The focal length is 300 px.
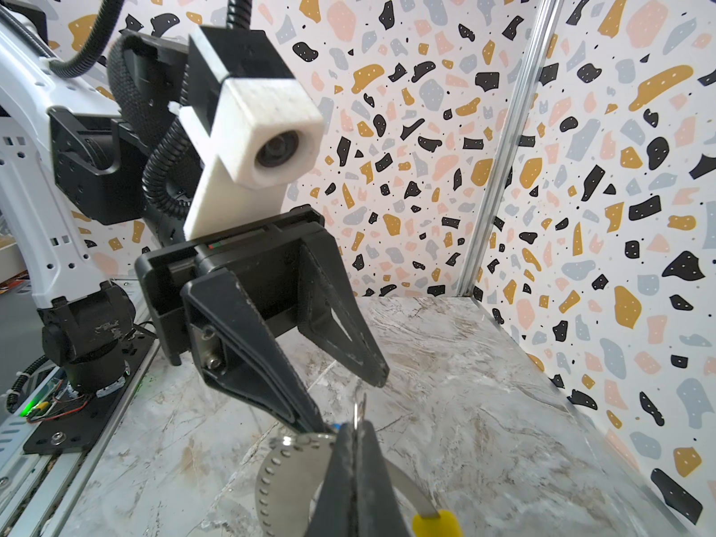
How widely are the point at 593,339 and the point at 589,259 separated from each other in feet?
0.441

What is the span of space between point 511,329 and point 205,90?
2.550 ft

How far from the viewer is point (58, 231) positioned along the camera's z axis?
342 millimetres

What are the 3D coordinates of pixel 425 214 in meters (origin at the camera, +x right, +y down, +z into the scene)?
(0.176, -0.133, 0.789)

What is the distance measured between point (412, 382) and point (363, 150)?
19.08 inches

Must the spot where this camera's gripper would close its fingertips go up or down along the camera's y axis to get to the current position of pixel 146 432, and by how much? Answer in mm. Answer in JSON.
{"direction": "down", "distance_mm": 153}

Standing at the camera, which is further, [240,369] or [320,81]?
[320,81]

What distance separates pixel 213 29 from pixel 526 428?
593mm

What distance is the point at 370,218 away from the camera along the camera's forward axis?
77.2cm

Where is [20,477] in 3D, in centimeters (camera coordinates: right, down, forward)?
(-37.5, 21.7, 33.4)

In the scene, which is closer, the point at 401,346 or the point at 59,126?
the point at 59,126

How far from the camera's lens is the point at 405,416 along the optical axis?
1.553 ft

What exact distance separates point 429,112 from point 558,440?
644 mm

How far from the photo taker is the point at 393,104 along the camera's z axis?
2.198 ft

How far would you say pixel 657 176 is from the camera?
1.485 ft

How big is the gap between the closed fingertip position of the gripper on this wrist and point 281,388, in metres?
0.040

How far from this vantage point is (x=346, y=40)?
23.95 inches

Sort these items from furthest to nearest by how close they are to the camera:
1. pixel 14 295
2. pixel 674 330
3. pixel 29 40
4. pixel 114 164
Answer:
pixel 14 295 → pixel 674 330 → pixel 29 40 → pixel 114 164

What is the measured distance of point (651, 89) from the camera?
18.16 inches

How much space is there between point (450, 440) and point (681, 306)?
367mm

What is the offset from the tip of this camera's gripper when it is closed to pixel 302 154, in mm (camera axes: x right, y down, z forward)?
(-21, -93, 28)

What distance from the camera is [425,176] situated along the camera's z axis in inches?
29.45

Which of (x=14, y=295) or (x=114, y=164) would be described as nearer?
(x=114, y=164)

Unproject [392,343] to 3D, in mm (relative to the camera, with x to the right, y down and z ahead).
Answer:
(70, 144, 623)

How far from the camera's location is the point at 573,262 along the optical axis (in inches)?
22.70

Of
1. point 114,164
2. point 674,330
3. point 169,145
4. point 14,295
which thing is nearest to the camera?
point 169,145

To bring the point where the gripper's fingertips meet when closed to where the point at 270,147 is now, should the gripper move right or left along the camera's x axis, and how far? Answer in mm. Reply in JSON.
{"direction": "left", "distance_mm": 31}
